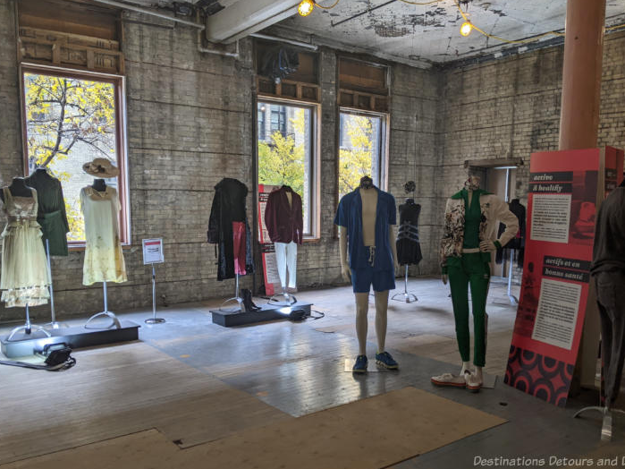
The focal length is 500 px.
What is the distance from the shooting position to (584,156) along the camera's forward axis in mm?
3616

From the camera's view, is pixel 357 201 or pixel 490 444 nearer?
pixel 490 444

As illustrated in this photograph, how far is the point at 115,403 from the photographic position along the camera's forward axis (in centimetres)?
375

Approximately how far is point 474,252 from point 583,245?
760 mm

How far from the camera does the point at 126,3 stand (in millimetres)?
6849

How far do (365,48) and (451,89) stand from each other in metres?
2.24

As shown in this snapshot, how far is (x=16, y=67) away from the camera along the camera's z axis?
6252 mm

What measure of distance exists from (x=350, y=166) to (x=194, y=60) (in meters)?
3.46

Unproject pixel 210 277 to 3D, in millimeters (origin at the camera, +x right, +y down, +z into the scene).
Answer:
(-1598, 680, 7825)

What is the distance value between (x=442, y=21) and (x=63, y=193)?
6256 mm

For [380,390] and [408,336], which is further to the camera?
[408,336]

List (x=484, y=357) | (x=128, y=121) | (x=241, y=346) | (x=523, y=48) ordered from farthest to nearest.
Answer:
(x=523, y=48) > (x=128, y=121) > (x=241, y=346) > (x=484, y=357)

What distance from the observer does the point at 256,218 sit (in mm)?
8044

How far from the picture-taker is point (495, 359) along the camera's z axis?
485cm

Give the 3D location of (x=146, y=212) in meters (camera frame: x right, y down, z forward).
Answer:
(-2.39, -0.32, 7.19)

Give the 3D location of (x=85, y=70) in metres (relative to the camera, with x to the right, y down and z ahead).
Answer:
(-3.03, -2.19, 6.68)

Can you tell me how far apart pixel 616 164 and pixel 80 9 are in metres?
6.60

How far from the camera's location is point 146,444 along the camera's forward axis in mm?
3070

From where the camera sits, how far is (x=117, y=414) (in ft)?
11.6

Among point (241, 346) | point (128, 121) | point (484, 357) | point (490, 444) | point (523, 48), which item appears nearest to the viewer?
point (490, 444)

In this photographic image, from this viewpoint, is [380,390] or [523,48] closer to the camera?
[380,390]

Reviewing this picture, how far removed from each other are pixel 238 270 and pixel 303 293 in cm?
230

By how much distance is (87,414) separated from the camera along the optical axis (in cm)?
353
